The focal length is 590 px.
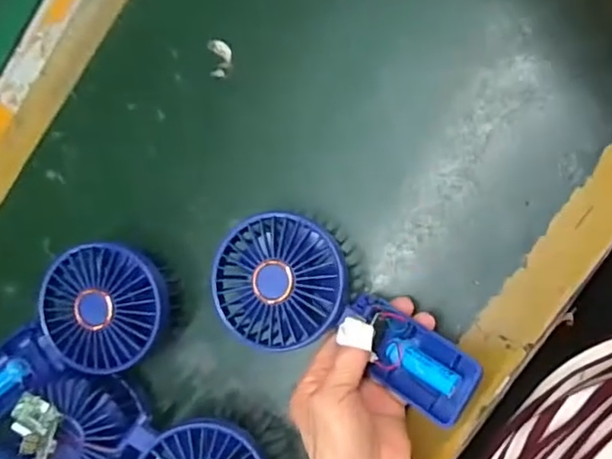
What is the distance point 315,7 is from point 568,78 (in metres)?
0.18

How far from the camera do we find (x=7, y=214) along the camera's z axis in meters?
0.48

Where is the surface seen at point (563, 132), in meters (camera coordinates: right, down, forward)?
(0.166, -0.063, 0.366)

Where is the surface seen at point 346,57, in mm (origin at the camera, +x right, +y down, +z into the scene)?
(31, -119, 419)

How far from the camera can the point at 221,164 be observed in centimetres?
43.7

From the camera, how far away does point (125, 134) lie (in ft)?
1.50

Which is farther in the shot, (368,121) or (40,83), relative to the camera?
(40,83)

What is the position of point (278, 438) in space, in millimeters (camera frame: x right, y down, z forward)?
(-18, 152, 425)

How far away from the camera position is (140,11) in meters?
0.46

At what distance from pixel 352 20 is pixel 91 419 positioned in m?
0.33

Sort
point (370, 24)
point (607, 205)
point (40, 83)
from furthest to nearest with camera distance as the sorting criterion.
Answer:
1. point (40, 83)
2. point (370, 24)
3. point (607, 205)

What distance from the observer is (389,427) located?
0.35 metres

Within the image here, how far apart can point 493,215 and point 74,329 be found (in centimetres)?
29.3

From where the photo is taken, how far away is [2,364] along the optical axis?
0.47 m

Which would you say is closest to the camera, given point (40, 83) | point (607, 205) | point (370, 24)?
point (607, 205)

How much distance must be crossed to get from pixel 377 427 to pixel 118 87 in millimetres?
306

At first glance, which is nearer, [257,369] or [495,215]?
[495,215]

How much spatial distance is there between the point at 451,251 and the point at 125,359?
22.9 cm

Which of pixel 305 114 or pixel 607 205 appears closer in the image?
pixel 607 205

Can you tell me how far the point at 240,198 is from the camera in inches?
16.97

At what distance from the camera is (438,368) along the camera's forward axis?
1.112 ft

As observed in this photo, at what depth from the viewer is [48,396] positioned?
0.42 m

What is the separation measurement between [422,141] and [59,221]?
0.914 ft
